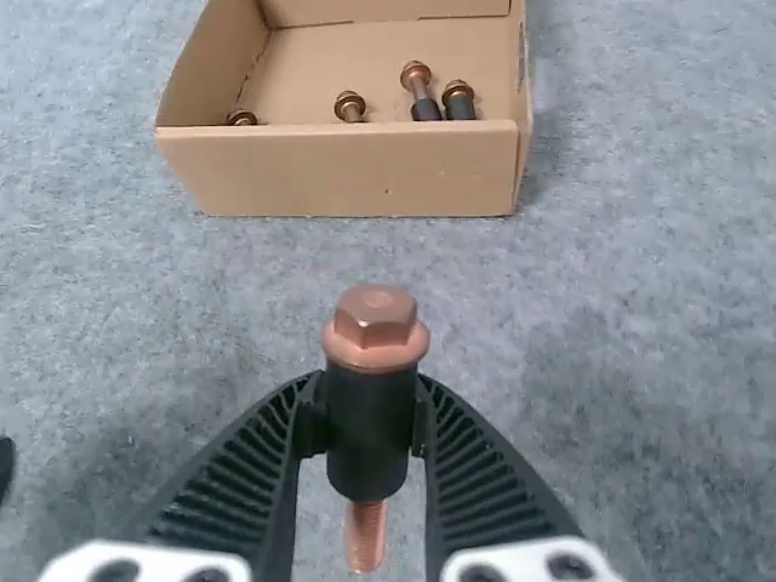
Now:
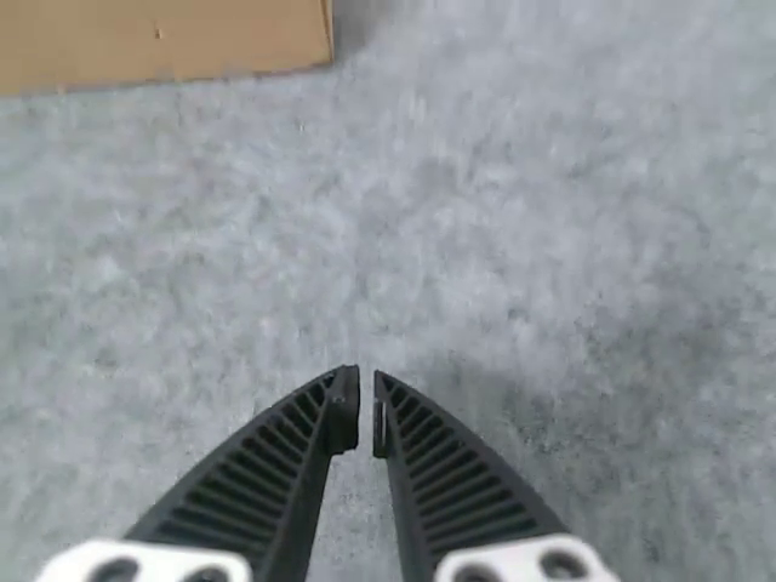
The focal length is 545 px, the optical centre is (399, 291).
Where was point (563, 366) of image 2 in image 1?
[684, 494]
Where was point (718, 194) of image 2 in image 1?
out of view
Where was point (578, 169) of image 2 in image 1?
[712, 325]
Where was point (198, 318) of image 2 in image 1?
hidden
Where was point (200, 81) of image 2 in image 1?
[410, 219]
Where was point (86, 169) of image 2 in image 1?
[328, 283]
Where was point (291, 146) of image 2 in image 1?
[476, 280]
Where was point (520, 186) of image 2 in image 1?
[660, 334]
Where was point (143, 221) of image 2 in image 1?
hidden
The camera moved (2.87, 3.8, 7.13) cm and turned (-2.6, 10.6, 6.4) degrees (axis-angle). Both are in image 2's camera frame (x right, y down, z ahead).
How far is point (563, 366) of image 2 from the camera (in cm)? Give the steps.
Same point in image 1: (684, 494)
Lens distortion: small
Corrected for the turn = (684, 494) rotated by (2.6, -10.6, -6.4) degrees = (580, 428)
Parallax in y = 428 − 366 = 62 px
Pixels from centre = 428 − 291 = 137 px
Depth = (focal length × move down − pixels from centre × move ahead) ÷ parallax = (545 × 3.8 − 137 × 7.13) ÷ 62 = (2071 − 976.81) ÷ 62 = 1094.19 ÷ 62 = 17.6 cm
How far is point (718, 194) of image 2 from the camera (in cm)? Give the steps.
Same point in image 1: out of view, so can't triangulate
Estimated depth ≈ 20.9 cm
